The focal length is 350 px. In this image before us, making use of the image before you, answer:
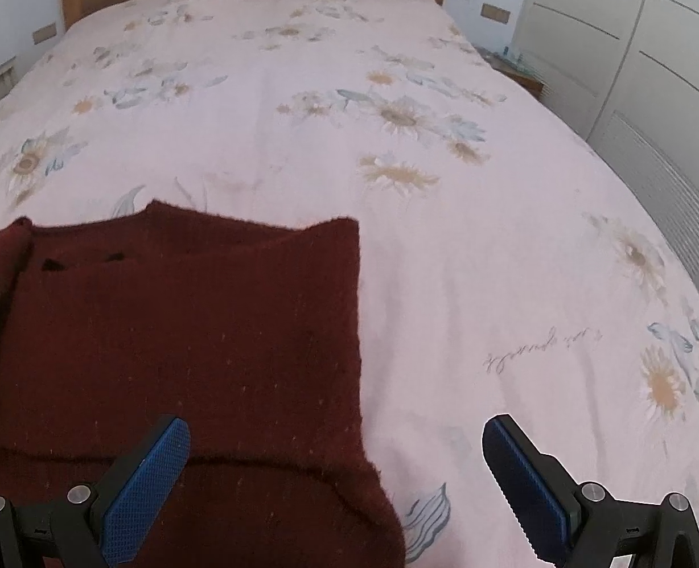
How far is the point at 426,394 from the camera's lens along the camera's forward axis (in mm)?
209

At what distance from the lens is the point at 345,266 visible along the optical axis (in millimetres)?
230

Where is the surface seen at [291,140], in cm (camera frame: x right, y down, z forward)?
(-6.4, -16.4, 37.5)

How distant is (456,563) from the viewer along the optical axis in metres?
0.14

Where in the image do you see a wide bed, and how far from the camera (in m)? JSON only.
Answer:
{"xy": [288, 152], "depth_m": 0.358}

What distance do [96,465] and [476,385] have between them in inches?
9.72

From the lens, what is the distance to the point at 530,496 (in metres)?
0.07

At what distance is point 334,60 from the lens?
63.2 cm

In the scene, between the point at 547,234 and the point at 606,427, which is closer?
the point at 606,427

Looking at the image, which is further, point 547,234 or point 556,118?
point 556,118

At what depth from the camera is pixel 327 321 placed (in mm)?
209

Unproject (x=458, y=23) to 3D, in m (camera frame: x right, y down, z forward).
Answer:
(0.566, -1.362, 1.386)

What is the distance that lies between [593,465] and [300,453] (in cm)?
21.0

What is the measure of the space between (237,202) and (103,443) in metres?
0.23

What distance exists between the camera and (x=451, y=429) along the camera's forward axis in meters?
0.20

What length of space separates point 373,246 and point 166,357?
17.5 cm

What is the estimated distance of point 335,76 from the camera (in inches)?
21.77

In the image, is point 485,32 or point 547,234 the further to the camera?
point 485,32
